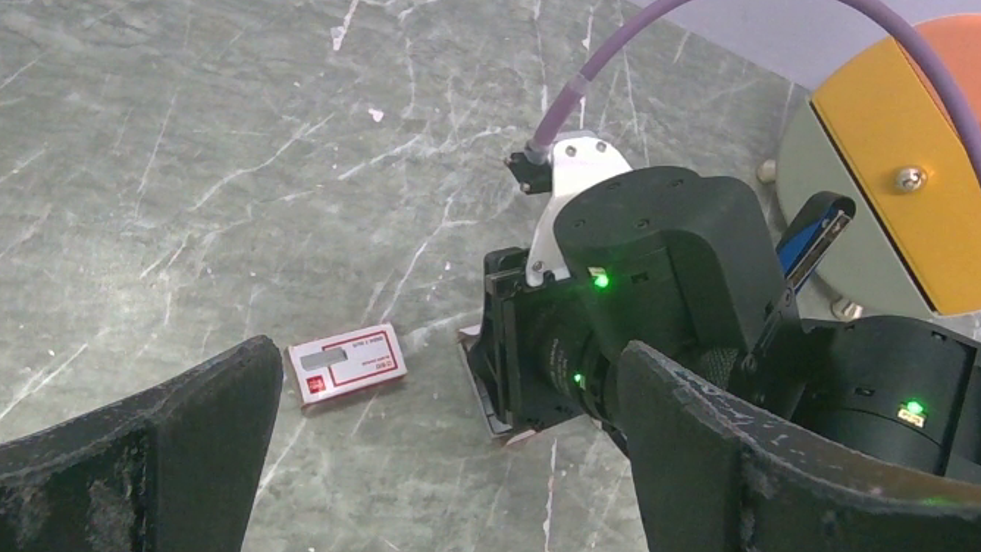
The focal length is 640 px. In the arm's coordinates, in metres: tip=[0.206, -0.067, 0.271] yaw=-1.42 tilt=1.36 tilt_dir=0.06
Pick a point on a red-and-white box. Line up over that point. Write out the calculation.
Red-and-white box: pixel (351, 361)
Where the gripper would land: (281, 491)
Error right in the picture ≈ 0.029 m
Error up in the picture ≈ 0.079 m
Picture right, in the arm's axes = (cos(yaw), sin(yaw)) = (cos(-1.42), sin(-1.42)) = (0.150, -0.989)
Picture up, in the arm's axes = (-sin(yaw), cos(yaw)) = (0.989, 0.150)
Move = error right * picture right + error up * picture up = 0.029 * (0.150, -0.989) + 0.079 * (0.989, 0.150) = (0.082, -0.017) m
New position = tip + move = (0.206, -0.067) + (0.082, -0.017) = (0.288, -0.084) m
Length of the move = sqrt(0.082^2 + (-0.017)^2) = 0.084 m
Lined up before moving (within 0.02 m)? 0.084 >= 0.02, so no
